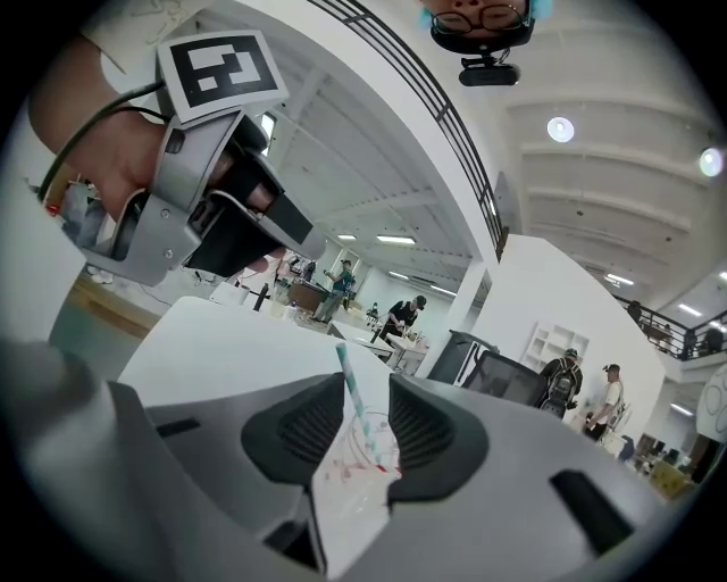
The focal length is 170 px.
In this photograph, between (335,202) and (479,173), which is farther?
(335,202)

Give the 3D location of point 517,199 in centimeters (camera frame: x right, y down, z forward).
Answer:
(420.9, -255.7, 358.2)

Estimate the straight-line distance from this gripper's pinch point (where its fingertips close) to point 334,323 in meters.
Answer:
1.980

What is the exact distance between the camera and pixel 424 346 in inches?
124.98

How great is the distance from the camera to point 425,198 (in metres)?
2.242

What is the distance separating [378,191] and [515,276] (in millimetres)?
3330

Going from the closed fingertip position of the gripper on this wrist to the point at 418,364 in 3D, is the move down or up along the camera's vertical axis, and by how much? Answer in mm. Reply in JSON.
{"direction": "down", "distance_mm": 1535}

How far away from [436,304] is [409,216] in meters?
4.695

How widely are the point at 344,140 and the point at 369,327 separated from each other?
475.8 centimetres

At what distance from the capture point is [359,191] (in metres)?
3.220

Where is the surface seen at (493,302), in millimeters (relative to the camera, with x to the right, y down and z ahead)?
(2701, 268, 3209)

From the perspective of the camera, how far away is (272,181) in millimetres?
125

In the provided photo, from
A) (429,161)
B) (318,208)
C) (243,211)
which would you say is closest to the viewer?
(243,211)

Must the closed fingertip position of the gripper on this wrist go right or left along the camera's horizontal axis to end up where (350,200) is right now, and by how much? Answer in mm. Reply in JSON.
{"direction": "left", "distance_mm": 392}

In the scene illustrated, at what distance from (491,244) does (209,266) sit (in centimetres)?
383.8

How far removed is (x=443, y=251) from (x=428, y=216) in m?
1.362

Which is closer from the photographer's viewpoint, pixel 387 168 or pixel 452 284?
pixel 387 168

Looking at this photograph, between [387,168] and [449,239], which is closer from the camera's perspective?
[387,168]

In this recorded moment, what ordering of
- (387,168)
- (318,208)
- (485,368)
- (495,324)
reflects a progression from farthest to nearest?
(318,208), (495,324), (387,168), (485,368)

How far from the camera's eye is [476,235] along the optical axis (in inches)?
93.57

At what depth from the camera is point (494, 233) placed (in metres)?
3.288

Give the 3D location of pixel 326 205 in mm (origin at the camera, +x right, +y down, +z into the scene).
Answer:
(-1181, -2467, 4612)

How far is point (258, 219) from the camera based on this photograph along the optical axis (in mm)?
126

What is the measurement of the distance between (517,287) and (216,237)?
4288mm

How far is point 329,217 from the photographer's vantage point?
5249 mm

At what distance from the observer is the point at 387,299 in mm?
8014

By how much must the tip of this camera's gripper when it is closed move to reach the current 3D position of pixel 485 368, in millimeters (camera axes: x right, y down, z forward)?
(841, 501, 909)
